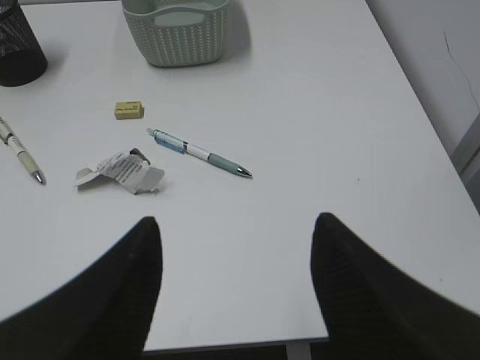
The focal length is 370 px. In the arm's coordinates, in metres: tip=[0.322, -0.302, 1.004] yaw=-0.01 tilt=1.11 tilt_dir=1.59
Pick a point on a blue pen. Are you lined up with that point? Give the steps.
Blue pen: at (199, 152)
Spot straight below the gripper: below the picture
Offset right in the picture ~ -0.052 m
Offset up in the picture ~ 0.230 m
Picture right, in the arm's axes = (cos(yaw), sin(yaw)) = (cos(-0.01), sin(-0.01)) = (1.000, -0.010)
Picture up, in the arm's axes = (-sin(yaw), cos(yaw)) = (0.010, 1.000)
Move = offset right * picture right + offset up * picture up = -0.052 * (1.000, -0.010) + 0.230 * (0.010, 1.000) = (-0.050, 0.231) m
New position = tip + move = (0.322, -0.302) + (-0.050, 0.231) = (0.272, -0.071) m
Distance to move = sqrt((-0.050)**2 + 0.231**2) = 0.236 m
Lined up (within 0.02 m)? 0.236 >= 0.02, so no
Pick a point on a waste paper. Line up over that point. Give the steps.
Waste paper: at (121, 169)
Spot straight below the gripper: below the picture
Offset right in the picture ~ -0.130 m
Offset up in the picture ~ 0.190 m
Picture right, in the arm's axes = (cos(yaw), sin(yaw)) = (cos(-0.01), sin(-0.01)) = (1.000, -0.010)
Picture up, in the arm's axes = (-sin(yaw), cos(yaw)) = (0.010, 1.000)
Move = offset right * picture right + offset up * picture up = -0.130 * (1.000, -0.010) + 0.190 * (0.010, 1.000) = (-0.128, 0.191) m
New position = tip + move = (0.322, -0.302) + (-0.128, 0.191) = (0.194, -0.111) m
Distance to move = sqrt((-0.128)**2 + 0.191**2) = 0.230 m
Lined up already (within 0.02 m)? 0.230 >= 0.02, so no
